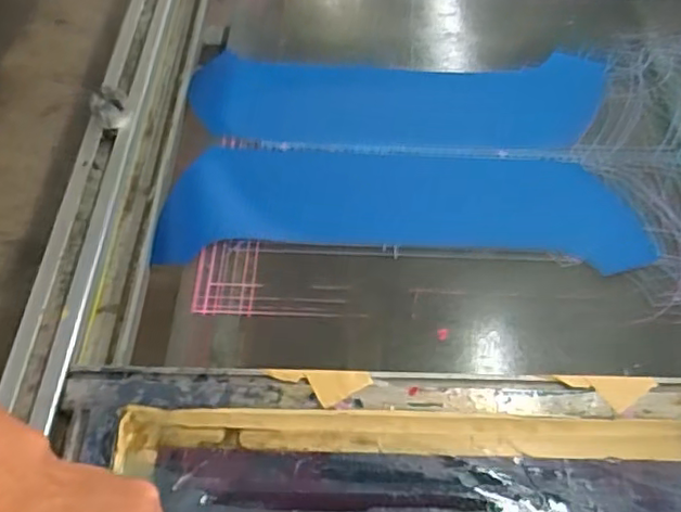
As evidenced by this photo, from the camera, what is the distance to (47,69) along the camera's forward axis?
6.121ft

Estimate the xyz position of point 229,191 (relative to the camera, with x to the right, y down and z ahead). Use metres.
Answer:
(-0.115, -0.067, 0.689)

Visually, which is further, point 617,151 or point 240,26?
point 240,26

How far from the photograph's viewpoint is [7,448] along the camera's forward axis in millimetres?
367

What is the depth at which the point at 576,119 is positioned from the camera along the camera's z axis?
75.1 cm

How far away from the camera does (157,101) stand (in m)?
0.756

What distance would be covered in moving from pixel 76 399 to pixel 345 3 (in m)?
0.626

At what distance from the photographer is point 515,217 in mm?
674

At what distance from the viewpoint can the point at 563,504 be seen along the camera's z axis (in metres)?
0.516

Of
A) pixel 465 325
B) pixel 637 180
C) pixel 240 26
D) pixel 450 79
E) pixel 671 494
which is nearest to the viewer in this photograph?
pixel 671 494

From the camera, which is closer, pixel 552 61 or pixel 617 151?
pixel 617 151

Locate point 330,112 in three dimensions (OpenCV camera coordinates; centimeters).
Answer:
(-1.2, -16.5, 76.2)

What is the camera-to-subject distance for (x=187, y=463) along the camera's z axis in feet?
1.745

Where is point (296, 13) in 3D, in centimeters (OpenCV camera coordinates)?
(-5.9, -32.8, 89.9)

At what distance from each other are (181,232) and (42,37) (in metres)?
1.554

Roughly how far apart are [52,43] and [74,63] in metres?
0.108

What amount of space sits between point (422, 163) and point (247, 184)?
7.43 inches

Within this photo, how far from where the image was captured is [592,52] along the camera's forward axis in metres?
0.820

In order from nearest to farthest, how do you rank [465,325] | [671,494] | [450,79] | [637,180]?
1. [671,494]
2. [465,325]
3. [637,180]
4. [450,79]

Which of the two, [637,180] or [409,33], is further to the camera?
[409,33]

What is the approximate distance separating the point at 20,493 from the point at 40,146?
1.510m

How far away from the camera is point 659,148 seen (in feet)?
2.399

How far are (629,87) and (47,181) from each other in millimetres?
1367
